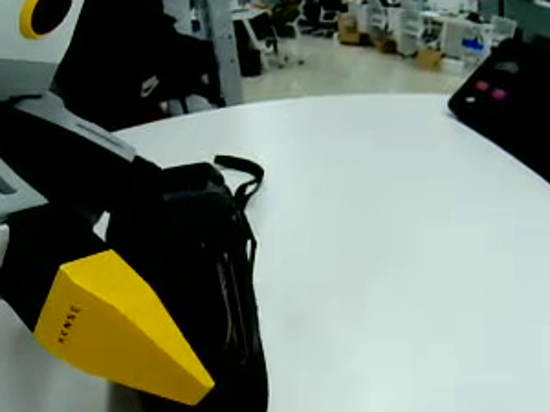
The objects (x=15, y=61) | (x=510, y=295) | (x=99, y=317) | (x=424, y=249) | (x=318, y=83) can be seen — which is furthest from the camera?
(x=318, y=83)

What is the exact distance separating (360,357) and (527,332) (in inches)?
3.66

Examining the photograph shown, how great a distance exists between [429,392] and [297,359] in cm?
6.2

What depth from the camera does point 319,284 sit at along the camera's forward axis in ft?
0.689

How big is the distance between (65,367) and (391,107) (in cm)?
45.7

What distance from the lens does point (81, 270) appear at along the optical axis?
8.8cm

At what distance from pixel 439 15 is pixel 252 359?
460.4cm

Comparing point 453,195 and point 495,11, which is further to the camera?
point 495,11

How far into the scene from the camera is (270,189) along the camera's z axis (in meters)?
0.308

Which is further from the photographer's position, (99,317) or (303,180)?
(303,180)

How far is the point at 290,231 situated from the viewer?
25.8 cm

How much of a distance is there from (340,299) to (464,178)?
0.599 feet

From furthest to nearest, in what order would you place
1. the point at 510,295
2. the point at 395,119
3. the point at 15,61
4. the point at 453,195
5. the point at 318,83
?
the point at 318,83
the point at 395,119
the point at 453,195
the point at 510,295
the point at 15,61

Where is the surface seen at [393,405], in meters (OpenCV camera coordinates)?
(0.051, 0.079, 0.139)

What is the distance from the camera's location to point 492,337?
0.532 ft

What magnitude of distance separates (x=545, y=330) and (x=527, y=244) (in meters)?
0.076

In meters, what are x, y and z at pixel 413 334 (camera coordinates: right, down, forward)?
(0.068, 0.059, 0.171)

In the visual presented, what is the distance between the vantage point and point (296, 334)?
179mm

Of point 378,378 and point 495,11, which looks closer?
point 378,378

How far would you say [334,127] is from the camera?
421 millimetres

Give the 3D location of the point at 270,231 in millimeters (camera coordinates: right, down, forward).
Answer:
(-3, 17, 261)

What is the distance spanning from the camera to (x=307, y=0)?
17.386 feet

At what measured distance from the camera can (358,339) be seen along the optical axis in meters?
0.173
